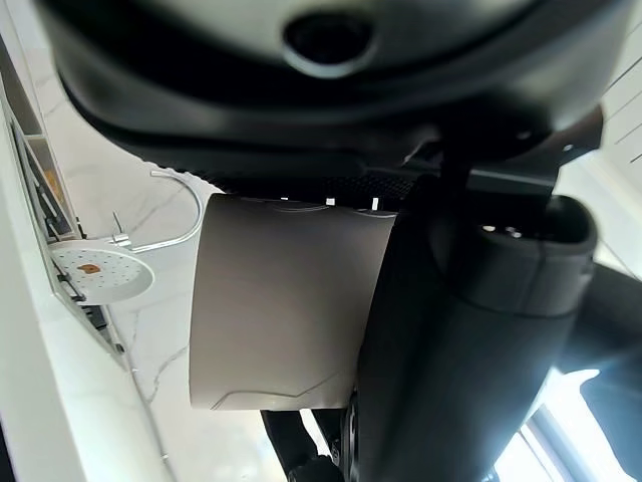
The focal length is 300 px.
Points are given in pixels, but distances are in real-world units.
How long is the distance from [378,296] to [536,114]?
0.048 metres

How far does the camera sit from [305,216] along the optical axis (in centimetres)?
9.3

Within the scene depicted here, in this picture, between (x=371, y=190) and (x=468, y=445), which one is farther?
(x=371, y=190)

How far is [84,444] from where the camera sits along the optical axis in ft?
0.821

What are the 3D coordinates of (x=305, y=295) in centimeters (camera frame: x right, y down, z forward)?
(-0.9, 1.3, 9.0)

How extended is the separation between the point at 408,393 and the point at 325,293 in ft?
0.120

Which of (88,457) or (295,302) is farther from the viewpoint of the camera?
(88,457)

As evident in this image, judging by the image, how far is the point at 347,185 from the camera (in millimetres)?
86

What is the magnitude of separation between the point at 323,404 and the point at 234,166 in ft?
0.242

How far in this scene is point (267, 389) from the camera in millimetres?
91

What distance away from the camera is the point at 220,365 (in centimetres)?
8.9

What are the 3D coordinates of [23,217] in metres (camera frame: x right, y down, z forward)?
(-0.332, -0.038, 0.321)

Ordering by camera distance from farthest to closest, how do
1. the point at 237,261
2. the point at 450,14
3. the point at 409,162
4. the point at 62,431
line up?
the point at 62,431 > the point at 237,261 > the point at 409,162 > the point at 450,14

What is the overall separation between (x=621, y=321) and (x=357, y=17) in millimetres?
80

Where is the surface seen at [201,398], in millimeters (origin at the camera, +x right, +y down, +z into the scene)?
(-40, 43, 91)

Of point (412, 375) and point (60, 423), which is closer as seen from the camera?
point (412, 375)

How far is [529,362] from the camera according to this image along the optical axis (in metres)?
0.056

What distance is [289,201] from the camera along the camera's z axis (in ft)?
0.311

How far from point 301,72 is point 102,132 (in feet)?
0.128

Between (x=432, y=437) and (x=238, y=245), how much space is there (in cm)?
6.9

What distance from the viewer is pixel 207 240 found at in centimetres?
8.9

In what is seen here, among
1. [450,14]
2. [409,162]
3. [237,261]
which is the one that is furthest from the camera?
[237,261]

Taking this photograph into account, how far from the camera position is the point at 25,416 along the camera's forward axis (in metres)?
0.226
